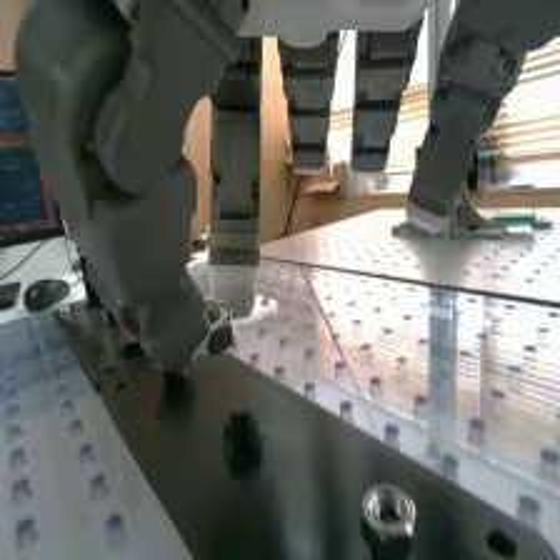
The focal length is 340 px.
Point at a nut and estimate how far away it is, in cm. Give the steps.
Pixel: (391, 526)
Edges: (361, 521), (413, 521)
Span in pixels = 413 - 361 = 52 px
Physical span ~ 1.2 cm
Distance = focal length * physical span / span in pixels = 340 * 1.2 / 52 = 7.8 cm
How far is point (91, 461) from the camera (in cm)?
14.8
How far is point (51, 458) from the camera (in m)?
0.153
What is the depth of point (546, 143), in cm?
201.0
